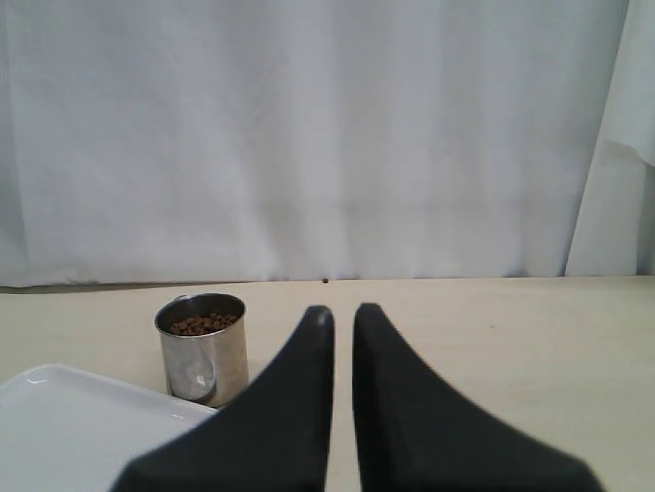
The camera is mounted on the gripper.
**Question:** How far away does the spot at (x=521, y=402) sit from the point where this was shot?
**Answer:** 463 mm.

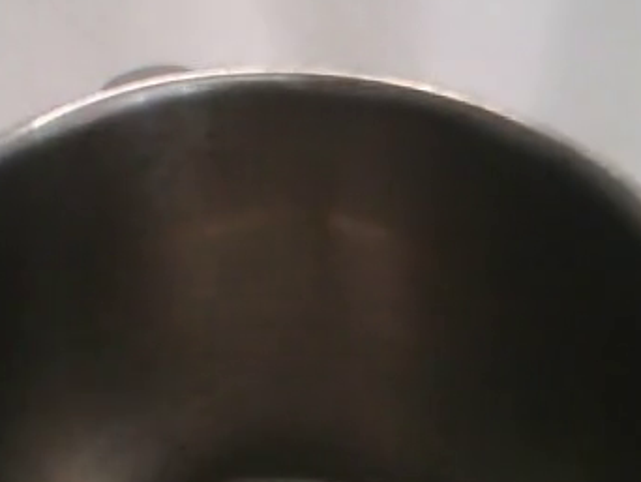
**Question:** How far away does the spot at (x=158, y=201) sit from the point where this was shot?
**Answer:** 119 mm.

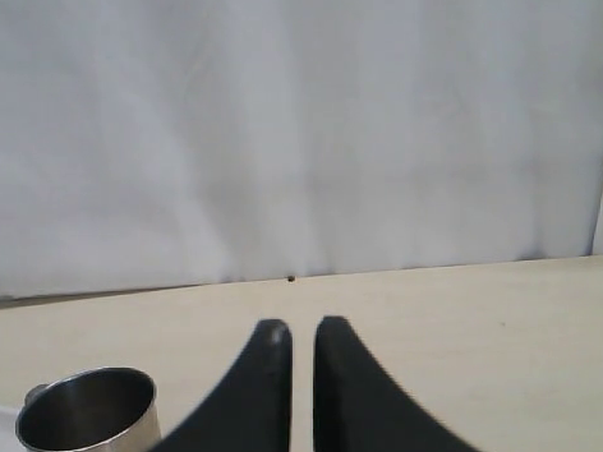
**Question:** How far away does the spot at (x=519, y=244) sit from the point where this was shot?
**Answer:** 756 mm.

